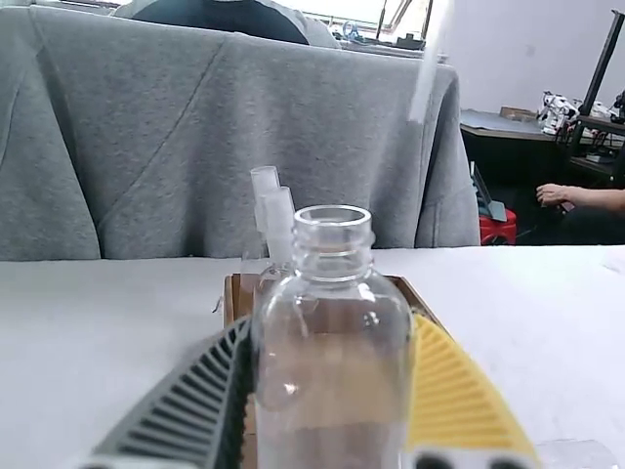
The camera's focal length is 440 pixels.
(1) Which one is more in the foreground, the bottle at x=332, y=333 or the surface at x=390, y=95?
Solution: the bottle at x=332, y=333
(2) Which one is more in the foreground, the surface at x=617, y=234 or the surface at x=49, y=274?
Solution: the surface at x=49, y=274
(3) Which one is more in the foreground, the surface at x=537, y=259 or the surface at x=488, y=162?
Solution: the surface at x=537, y=259
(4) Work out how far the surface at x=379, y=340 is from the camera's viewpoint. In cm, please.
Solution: 10.1cm
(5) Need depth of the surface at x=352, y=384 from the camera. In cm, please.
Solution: 10.1cm
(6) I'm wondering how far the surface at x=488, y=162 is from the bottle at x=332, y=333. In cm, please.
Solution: 185.4cm
